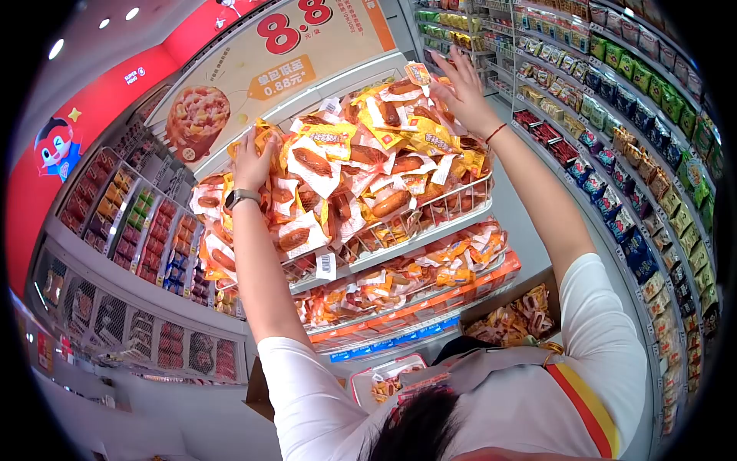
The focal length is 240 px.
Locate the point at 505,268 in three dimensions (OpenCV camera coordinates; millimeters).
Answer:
(507, 138, 771)

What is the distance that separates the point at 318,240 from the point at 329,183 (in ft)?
0.334

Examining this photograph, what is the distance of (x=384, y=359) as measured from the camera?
1331 millimetres

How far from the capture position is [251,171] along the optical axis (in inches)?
14.77

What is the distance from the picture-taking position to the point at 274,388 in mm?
239

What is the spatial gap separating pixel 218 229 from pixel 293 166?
0.265 m

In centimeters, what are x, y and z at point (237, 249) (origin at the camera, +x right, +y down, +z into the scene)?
(-21.2, 3.0, 33.8)

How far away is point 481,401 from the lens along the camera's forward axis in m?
0.195

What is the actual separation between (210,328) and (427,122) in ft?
7.018

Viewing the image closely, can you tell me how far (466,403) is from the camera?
20.5 centimetres

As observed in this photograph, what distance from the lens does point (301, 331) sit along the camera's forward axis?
33.2 cm

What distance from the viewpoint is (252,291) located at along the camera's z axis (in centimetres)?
32.0

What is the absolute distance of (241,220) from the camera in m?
0.345

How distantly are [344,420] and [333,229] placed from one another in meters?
0.300

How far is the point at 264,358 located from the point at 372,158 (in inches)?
13.34

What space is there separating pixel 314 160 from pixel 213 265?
1.124 ft

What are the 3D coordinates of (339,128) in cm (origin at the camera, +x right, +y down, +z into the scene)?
(-4.9, -16.8, 36.0)

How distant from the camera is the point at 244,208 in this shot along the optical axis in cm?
35.2
